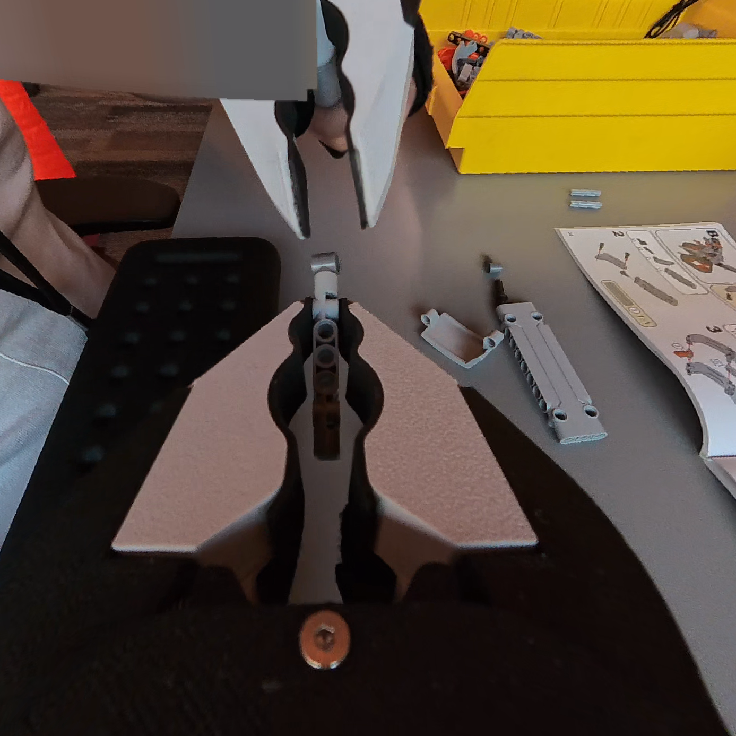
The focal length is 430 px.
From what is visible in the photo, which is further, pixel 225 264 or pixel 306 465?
pixel 225 264

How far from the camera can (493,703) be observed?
0.160ft

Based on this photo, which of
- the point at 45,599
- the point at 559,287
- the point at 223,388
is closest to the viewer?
the point at 45,599

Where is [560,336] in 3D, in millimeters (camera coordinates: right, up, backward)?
(111, 20, -264)

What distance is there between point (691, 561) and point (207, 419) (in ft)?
0.691

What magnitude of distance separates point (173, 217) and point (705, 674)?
52.6cm

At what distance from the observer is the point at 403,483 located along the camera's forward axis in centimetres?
7.6

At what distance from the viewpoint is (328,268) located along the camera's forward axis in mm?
131

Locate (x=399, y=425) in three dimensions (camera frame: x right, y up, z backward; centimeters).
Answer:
(0.5, -1.1, -8.7)

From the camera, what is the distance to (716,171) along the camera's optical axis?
0.390 metres

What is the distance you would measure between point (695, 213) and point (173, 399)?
0.414 metres

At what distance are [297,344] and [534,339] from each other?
0.586 feet

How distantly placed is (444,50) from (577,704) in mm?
506

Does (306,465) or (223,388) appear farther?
(306,465)

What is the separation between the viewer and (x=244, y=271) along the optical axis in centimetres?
24.5

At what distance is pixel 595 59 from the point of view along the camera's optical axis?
289 millimetres

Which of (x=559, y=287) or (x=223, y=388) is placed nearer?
(x=223, y=388)

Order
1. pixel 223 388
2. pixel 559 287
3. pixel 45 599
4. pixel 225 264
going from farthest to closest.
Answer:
pixel 559 287
pixel 225 264
pixel 223 388
pixel 45 599

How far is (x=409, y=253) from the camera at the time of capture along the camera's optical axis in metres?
0.297

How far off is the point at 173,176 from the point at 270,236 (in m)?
1.542

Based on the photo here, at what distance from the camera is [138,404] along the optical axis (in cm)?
18.9

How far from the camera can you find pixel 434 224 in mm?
319

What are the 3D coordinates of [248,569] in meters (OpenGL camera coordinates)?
(-0.021, -0.034, -0.072)
